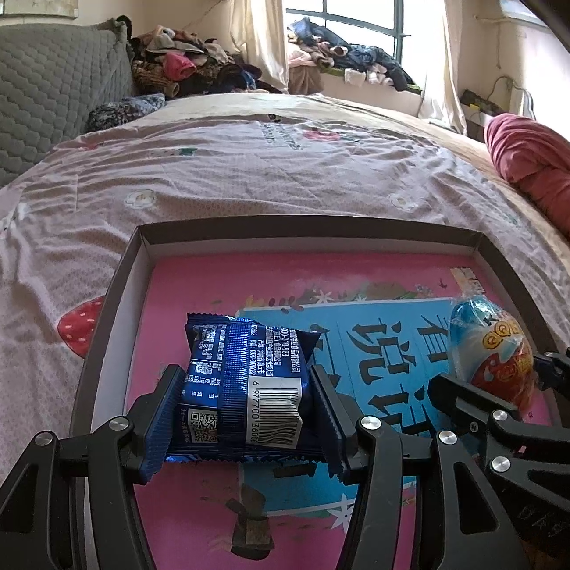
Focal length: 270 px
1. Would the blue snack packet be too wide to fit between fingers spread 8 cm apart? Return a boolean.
false
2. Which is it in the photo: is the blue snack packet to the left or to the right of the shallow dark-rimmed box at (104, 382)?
right
